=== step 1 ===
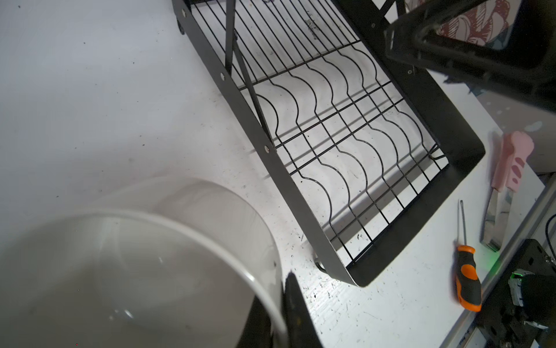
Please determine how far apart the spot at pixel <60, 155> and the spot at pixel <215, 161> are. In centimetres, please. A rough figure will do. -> 16cm
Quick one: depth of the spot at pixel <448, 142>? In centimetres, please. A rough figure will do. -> 31cm
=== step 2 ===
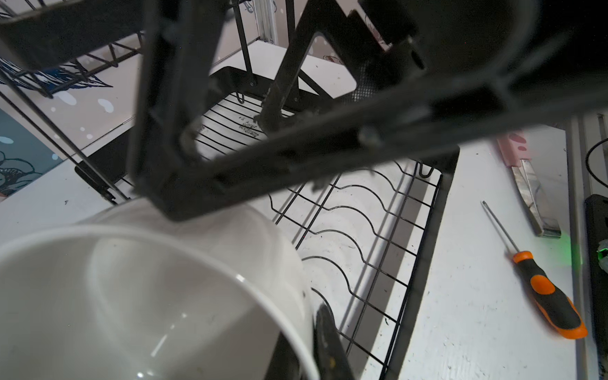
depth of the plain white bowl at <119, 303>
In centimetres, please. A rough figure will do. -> 11cm
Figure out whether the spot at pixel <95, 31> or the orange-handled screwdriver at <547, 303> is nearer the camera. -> the spot at pixel <95, 31>
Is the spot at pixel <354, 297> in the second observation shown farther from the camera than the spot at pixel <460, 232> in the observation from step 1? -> no
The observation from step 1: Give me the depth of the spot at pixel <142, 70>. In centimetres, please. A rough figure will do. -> 26cm
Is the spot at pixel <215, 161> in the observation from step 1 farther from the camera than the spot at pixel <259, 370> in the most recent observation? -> yes
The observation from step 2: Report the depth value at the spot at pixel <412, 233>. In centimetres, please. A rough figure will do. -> 30cm
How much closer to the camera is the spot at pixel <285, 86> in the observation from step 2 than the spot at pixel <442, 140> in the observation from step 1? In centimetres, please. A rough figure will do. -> 19cm
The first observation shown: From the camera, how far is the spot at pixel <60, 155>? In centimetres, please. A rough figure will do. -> 21cm
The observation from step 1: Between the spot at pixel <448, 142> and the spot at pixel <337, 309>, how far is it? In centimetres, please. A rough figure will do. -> 29cm
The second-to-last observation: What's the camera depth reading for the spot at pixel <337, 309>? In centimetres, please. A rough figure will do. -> 24cm
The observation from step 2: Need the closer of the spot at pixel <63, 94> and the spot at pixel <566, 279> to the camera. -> the spot at pixel <566, 279>
